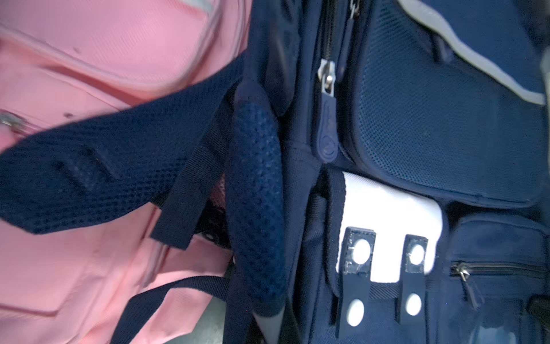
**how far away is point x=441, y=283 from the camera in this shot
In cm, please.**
Its depth is about 15.0 cm.

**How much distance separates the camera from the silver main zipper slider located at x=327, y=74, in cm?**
Looks like 8.5 cm.

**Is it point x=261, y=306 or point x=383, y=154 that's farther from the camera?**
Point x=383, y=154 sits farther back.

